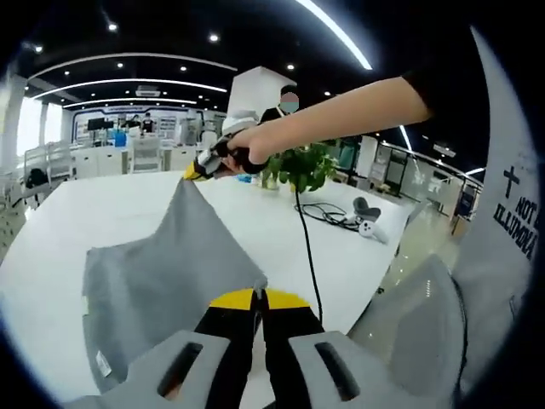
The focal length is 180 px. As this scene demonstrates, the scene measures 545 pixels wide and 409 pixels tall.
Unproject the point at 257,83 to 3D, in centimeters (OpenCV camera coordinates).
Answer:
(-19.3, -252.2, 302.4)

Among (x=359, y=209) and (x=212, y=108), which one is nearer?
(x=359, y=209)

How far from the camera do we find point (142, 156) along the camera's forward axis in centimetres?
219.5

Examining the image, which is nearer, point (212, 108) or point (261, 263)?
point (261, 263)

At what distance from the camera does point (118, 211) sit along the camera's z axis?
0.454 m

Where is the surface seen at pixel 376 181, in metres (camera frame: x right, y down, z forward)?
(4.055, -0.993, 5.753)

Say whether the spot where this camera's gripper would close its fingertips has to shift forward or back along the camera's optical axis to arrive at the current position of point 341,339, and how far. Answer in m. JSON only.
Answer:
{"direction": "back", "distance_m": 0.071}

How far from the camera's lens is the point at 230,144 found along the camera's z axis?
0.306 m

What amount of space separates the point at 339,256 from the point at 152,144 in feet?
9.571

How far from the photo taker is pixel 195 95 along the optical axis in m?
5.264

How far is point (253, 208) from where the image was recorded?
0.702 m

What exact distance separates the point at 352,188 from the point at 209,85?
16.616ft

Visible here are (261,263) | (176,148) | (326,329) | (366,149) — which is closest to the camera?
(326,329)

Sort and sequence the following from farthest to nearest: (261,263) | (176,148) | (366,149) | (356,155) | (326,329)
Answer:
(366,149)
(176,148)
(356,155)
(261,263)
(326,329)

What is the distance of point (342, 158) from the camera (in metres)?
1.888

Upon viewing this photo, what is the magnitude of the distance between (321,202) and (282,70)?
374.8 centimetres

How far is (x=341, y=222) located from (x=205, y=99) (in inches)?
266.49

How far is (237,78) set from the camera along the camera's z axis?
3502mm

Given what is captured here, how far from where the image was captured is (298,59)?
263.2cm

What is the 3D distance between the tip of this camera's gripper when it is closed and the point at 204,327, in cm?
6.6

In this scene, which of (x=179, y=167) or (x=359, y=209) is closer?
(x=359, y=209)

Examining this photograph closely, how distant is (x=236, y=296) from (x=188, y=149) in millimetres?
2941

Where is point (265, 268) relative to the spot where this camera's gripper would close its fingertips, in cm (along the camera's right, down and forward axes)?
(-0.2, 8.2, 25.6)

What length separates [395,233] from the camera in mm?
711

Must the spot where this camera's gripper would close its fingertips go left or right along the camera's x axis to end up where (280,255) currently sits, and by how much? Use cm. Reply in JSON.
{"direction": "right", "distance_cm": 3.6}

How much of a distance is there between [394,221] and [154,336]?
3.955ft

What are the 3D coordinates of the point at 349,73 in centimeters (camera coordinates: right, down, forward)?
(169.6, -275.8, 266.1)
